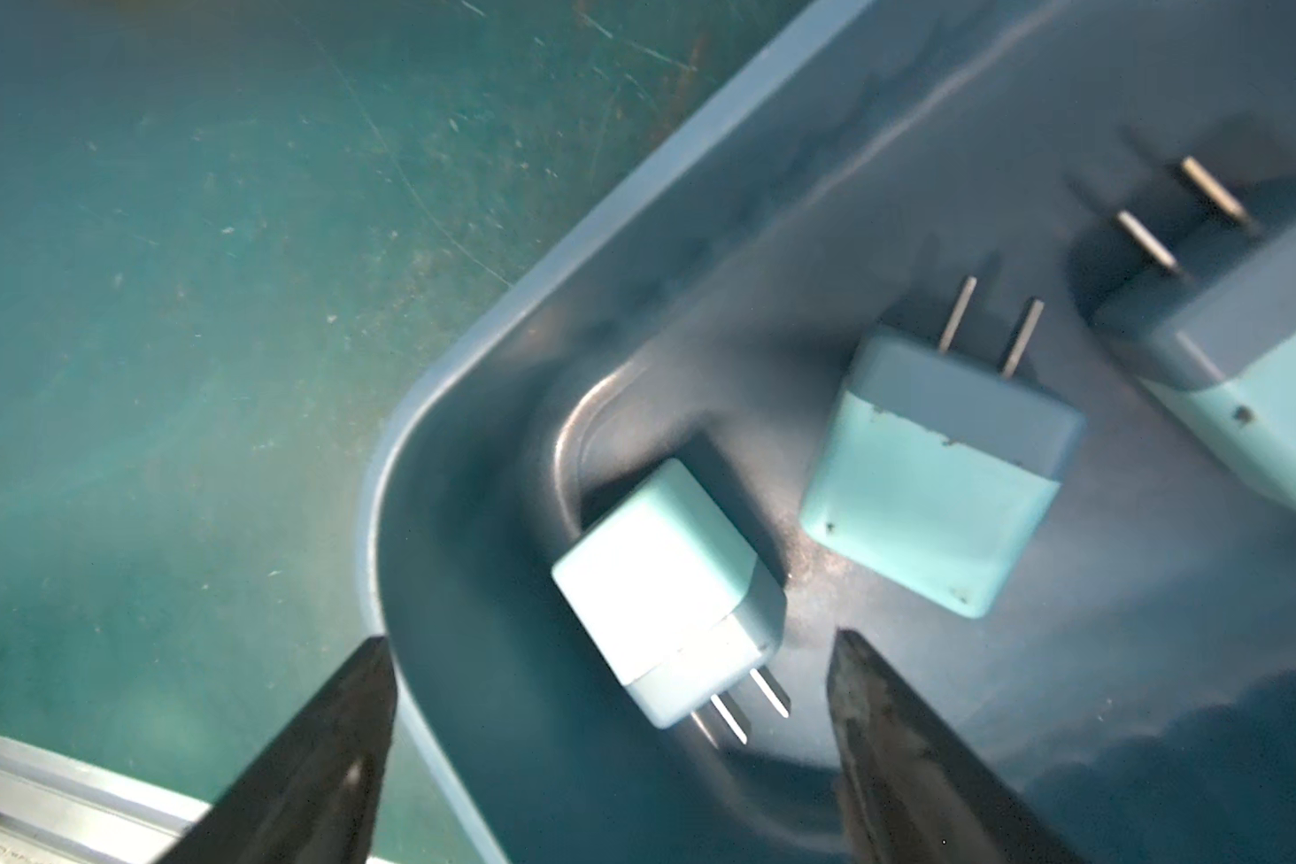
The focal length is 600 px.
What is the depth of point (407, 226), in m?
0.189
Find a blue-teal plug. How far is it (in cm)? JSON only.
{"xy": [1281, 329], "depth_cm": 10.4}
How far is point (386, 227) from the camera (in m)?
0.192
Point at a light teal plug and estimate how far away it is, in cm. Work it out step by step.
Position in the image: (679, 602)
Edge pixels: (615, 676), (759, 561)
Size in pixels = sqrt((759 - 615)**2 + (676 - 561)**2) = 184 px
Actual size ~ 4.5 cm
Distance = focal length * actual size / size in pixels = 600 * 4.5 / 184 = 14.7 cm
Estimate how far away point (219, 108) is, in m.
0.208
